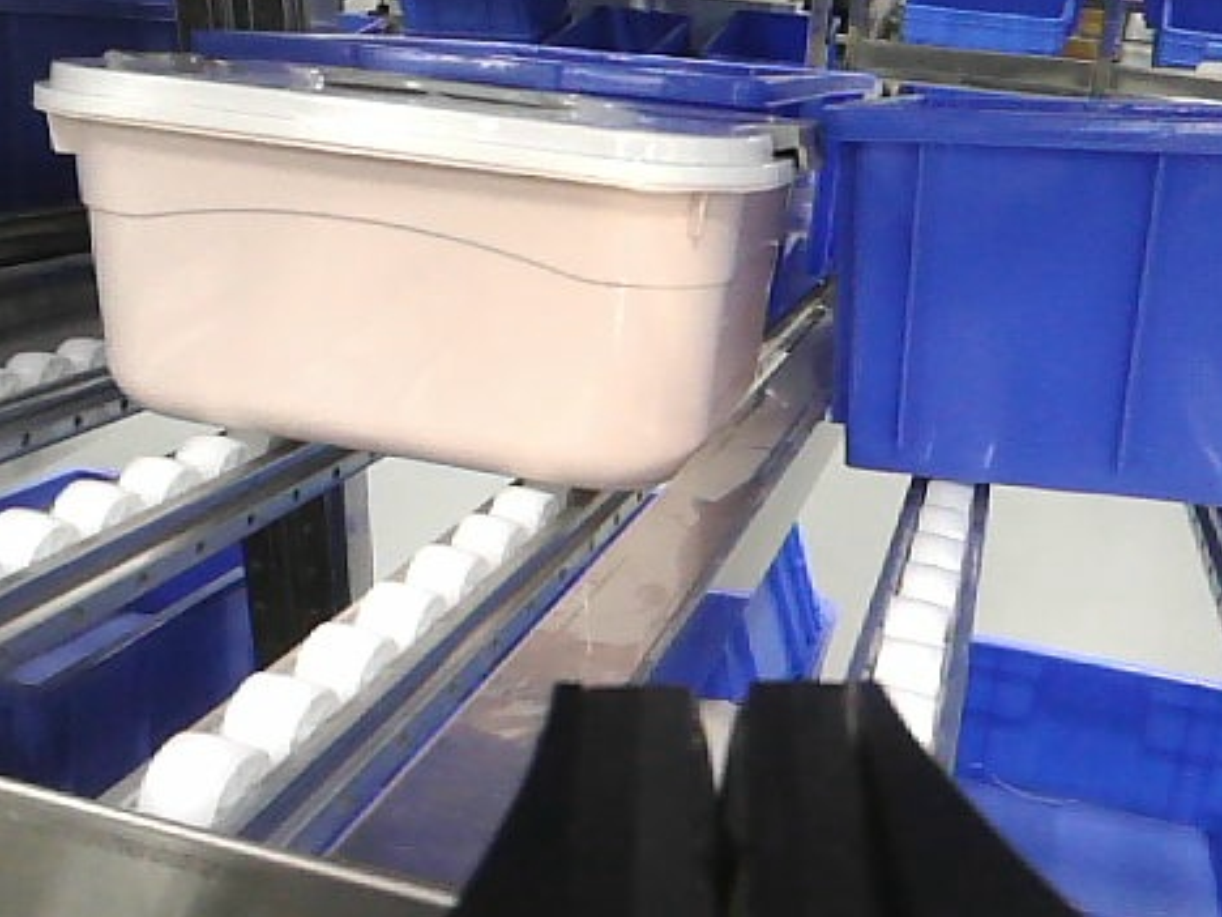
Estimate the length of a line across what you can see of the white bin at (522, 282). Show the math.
Real size: about 28.9 cm
Edge pixels: (90, 224), (765, 316)
Size in pixels = sqrt((765 - 90)^2 + (316 - 224)^2) = 681 px
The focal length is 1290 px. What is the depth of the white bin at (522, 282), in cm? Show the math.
Distance = focal length * real size / size in pixels = 1290 * 28.9 / 681 = 54.7 cm
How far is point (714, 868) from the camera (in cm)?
9.0
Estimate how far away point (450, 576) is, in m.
0.459
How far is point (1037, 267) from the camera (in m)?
0.564
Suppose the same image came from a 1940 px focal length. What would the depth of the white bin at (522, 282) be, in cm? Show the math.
Distance = focal length * real size / size in pixels = 1940 * 28.9 / 681 = 82.3 cm
